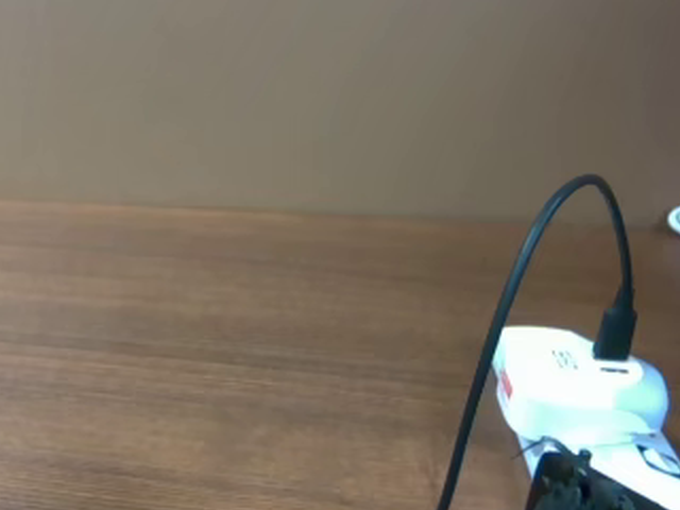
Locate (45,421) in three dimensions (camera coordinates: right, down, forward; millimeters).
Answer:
(-163, 94, 362)

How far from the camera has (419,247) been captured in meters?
0.595

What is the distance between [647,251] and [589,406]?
12.46 inches

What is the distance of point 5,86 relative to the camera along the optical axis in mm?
574

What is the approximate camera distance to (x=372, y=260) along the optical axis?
56.9 centimetres

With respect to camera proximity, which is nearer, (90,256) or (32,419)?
(32,419)

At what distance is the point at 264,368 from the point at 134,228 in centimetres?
22.7

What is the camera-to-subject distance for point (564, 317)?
0.517 metres

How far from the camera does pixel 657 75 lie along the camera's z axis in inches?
23.89

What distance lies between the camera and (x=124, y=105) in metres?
0.589

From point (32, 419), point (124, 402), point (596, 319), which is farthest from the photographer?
point (596, 319)

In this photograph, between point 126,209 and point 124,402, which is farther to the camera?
point 126,209

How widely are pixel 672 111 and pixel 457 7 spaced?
0.198m

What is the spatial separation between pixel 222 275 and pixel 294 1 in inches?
9.12

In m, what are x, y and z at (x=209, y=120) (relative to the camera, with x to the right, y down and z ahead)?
(-0.116, -0.120, 0.601)

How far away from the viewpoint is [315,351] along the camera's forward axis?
44.9 cm

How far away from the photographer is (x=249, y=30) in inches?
22.35
